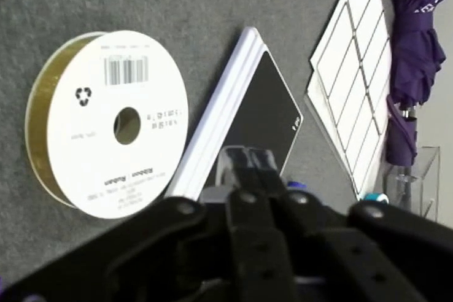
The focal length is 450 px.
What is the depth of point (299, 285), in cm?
9.5
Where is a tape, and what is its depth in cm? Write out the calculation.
Position in the image: (104, 126)
Endpoints: (106, 32), (106, 218)
Size in the image = 218 - 32 = 186 px
Real size ~ 9.7 cm
Distance from the camera = focal length * real size / size in the image = 450 * 9.7 / 186 = 23.5 cm
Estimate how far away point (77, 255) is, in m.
0.100
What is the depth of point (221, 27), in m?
0.335
